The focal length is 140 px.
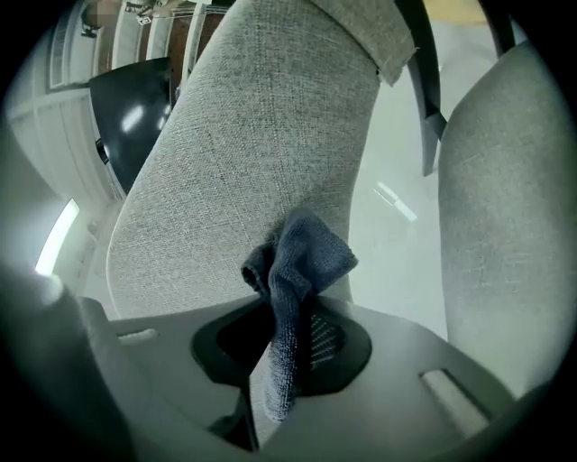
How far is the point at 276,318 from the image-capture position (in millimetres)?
82

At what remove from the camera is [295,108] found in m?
0.063

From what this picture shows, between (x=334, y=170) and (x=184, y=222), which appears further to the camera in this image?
(x=334, y=170)

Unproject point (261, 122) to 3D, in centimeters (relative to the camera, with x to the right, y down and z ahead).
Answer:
(-1.3, -5.6, 6.3)

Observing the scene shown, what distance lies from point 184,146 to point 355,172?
0.121 metres

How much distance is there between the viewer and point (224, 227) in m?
0.080

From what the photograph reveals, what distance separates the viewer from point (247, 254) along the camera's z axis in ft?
0.292

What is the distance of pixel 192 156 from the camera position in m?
0.060

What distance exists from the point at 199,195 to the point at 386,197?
0.132m

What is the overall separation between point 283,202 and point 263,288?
0.060 meters

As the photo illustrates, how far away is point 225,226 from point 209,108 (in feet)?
0.216

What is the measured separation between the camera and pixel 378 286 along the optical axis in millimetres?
106

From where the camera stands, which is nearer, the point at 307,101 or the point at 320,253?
the point at 307,101

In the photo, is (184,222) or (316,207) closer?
(184,222)

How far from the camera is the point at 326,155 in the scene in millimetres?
87

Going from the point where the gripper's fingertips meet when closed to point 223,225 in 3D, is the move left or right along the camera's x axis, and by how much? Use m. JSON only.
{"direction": "left", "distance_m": 0.031}

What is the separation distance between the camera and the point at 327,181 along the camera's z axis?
0.095 m

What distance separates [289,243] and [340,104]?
0.101m

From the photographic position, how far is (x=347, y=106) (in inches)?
2.75

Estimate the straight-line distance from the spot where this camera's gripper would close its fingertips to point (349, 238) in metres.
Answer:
0.078

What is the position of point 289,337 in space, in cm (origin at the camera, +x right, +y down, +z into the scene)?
(0.3, 7.3, 7.5)

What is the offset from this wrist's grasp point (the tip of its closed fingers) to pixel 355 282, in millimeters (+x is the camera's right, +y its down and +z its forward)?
(77, 4, 16)

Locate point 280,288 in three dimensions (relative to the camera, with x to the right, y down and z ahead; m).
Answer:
(-0.003, 0.040, 0.083)
